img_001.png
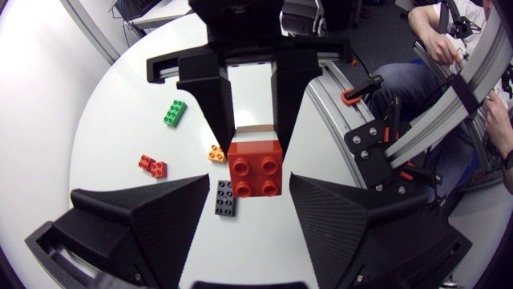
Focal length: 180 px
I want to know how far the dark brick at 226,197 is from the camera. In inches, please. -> 11.6
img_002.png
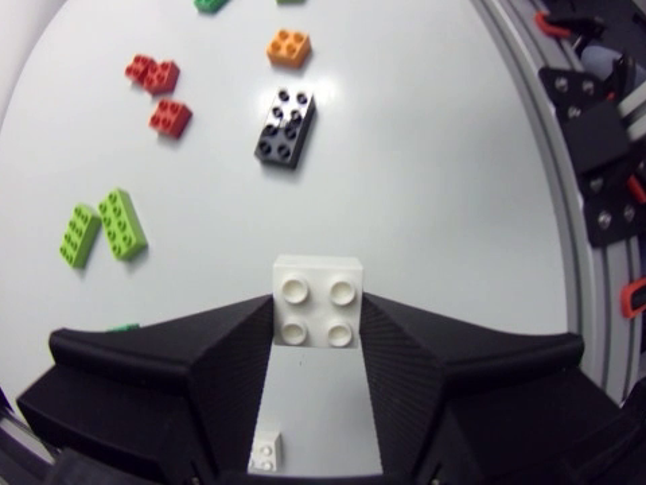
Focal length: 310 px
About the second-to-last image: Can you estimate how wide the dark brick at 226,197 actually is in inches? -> 1.3
